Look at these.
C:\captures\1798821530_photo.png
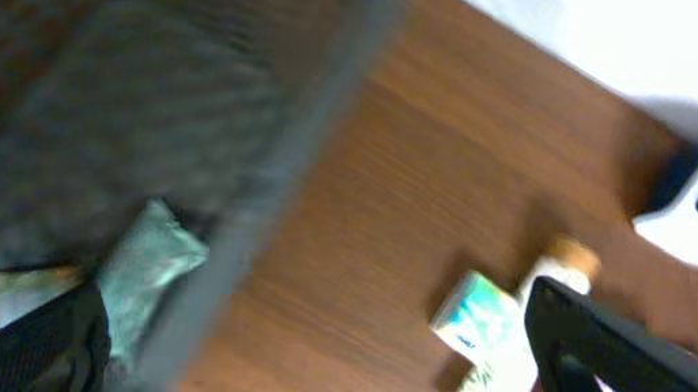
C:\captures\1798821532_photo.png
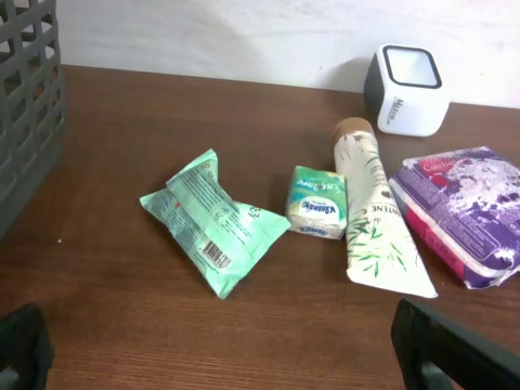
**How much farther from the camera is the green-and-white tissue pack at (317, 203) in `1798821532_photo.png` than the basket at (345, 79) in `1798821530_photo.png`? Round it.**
12 centimeters

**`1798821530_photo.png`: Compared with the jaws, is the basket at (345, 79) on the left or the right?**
right

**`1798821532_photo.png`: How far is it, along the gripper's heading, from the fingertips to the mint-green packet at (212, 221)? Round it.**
17 centimeters

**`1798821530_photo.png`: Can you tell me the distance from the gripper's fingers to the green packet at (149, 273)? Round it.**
31 centimeters

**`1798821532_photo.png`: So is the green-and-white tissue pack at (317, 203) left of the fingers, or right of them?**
right

